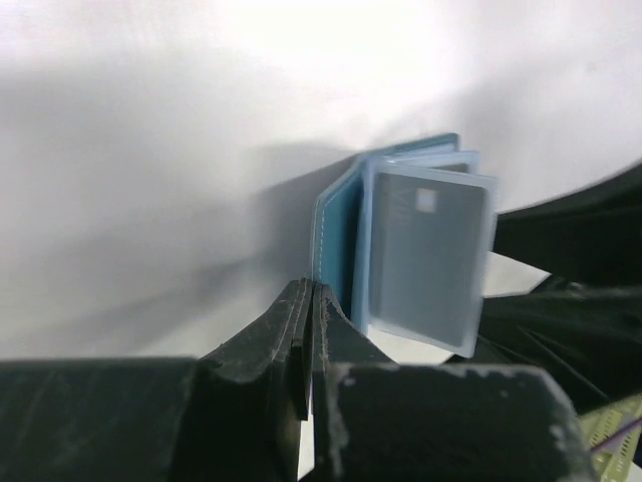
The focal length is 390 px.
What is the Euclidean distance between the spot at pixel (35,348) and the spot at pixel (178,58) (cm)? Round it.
Around 11cm
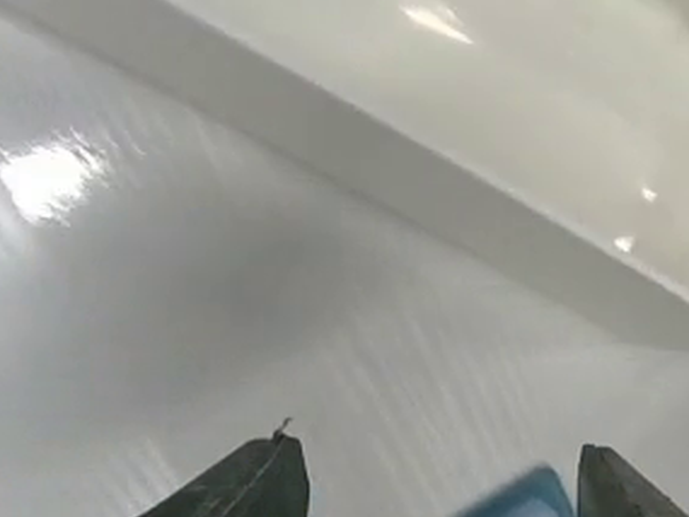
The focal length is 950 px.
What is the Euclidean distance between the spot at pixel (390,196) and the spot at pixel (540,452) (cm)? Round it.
Around 9cm
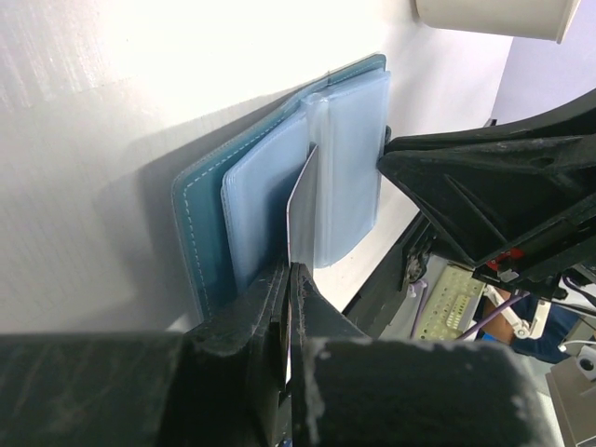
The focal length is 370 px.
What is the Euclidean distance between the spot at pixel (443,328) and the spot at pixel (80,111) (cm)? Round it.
Around 71cm
